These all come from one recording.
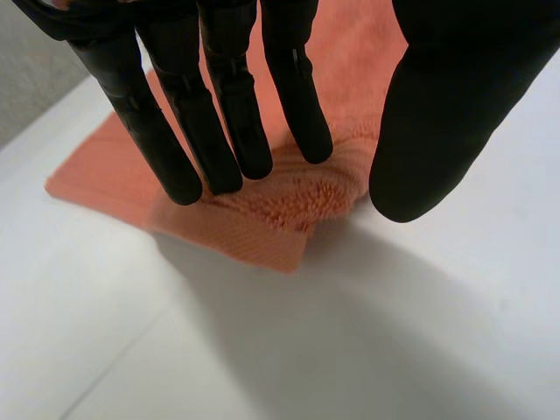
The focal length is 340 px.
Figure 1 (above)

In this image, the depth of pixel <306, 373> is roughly 0.13 meters.
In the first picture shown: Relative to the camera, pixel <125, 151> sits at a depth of 0.31 meters.
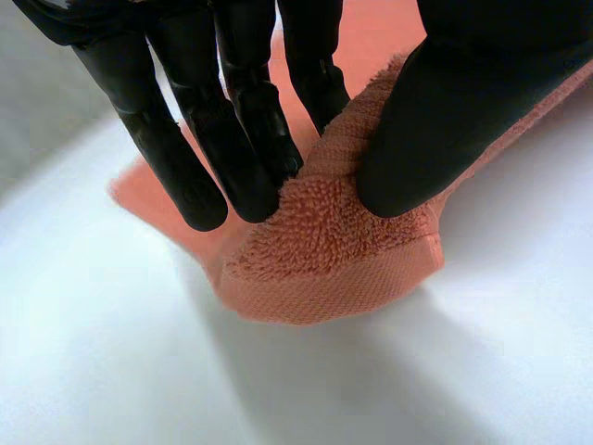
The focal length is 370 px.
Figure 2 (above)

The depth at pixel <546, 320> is 0.13 meters.
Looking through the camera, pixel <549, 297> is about 0.14 meters away.
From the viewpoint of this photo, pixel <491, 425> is 0.12 meters away.
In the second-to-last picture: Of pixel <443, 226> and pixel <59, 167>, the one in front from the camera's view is pixel <443, 226>.
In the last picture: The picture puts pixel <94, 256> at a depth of 0.30 meters.
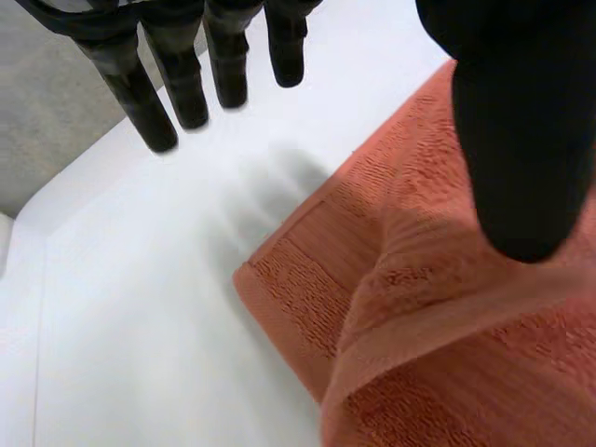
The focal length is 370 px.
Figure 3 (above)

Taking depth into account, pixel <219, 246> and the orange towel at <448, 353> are 0.16 meters apart.
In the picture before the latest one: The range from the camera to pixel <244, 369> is 0.17 meters.
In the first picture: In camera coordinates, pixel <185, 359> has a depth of 0.16 meters.
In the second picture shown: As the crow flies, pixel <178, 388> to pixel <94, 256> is 0.17 meters.
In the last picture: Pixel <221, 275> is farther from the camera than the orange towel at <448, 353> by 0.10 meters.
